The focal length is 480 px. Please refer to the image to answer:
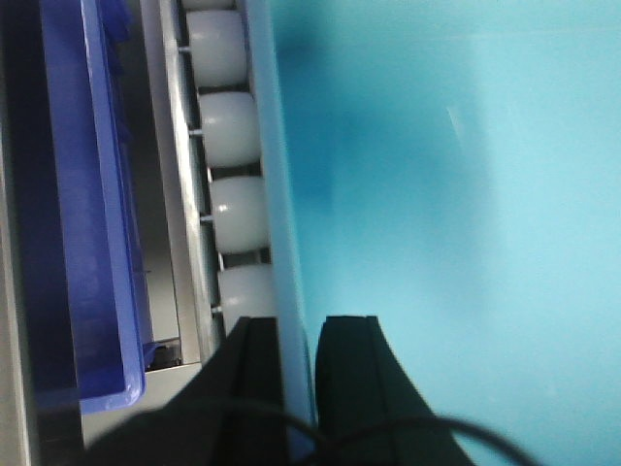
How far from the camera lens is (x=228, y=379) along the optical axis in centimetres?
8.4

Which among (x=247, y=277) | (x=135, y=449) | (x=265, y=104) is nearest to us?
(x=135, y=449)

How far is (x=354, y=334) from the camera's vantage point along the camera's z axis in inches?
3.86

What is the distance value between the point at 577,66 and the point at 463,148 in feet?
0.201

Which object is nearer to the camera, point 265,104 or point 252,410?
point 252,410

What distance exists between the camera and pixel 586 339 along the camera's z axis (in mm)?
201

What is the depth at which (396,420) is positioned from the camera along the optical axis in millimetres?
72

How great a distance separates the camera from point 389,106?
0.679 feet

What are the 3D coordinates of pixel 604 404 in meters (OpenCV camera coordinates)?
(0.126, 0.079, 0.198)

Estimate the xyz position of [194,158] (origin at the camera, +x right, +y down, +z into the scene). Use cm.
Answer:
(-4.2, -2.1, 19.2)

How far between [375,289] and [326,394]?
0.404 feet

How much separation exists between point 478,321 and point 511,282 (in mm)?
21

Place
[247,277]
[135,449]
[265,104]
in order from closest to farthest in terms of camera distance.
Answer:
[135,449]
[265,104]
[247,277]

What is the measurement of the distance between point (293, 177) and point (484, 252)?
87 mm

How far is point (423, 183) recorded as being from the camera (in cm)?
20.4

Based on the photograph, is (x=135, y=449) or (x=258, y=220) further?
(x=258, y=220)

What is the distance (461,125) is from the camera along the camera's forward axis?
20.4 cm

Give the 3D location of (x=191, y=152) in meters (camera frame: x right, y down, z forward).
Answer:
(-0.043, -0.024, 0.192)

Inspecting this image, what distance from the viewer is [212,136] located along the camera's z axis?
190mm

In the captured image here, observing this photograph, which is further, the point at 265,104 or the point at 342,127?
the point at 342,127

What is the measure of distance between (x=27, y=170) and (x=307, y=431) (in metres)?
0.188

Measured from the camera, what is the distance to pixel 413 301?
202 mm

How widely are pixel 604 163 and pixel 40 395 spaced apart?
0.255 m
